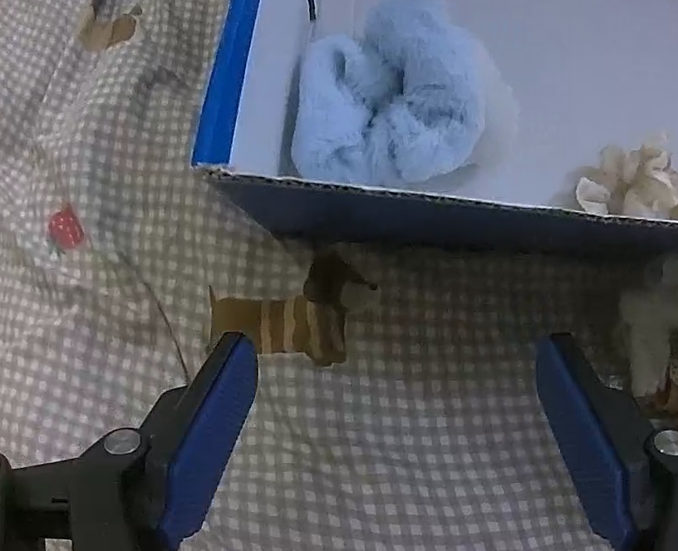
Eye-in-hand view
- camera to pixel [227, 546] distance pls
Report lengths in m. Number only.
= 0.161
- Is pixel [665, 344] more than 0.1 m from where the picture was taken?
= Yes.
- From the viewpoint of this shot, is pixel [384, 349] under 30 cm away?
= Yes.
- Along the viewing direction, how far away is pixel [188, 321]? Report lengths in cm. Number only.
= 21.1
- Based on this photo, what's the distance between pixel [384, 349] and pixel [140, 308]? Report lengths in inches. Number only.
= 4.2
